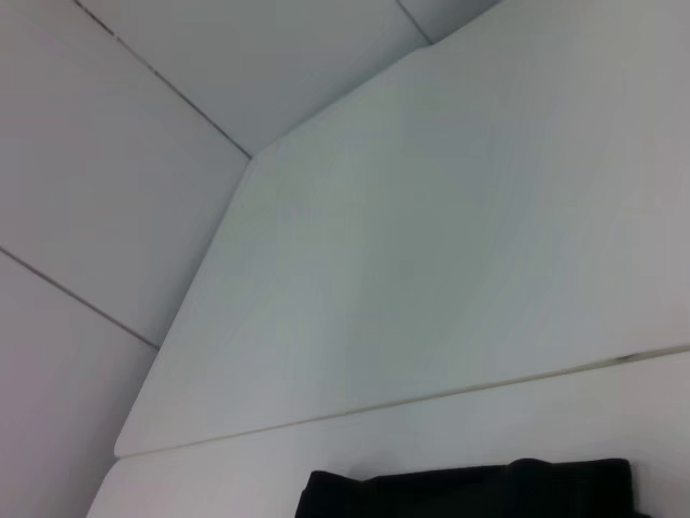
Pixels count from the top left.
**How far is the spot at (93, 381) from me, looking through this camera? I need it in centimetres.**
95.5 centimetres

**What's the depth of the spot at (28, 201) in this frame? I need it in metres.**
0.949 metres

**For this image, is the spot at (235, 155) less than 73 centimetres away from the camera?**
no

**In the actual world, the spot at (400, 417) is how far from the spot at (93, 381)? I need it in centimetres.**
60.2 centimetres

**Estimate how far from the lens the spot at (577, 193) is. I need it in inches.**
21.0 inches

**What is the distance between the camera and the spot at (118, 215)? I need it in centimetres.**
104.1 centimetres

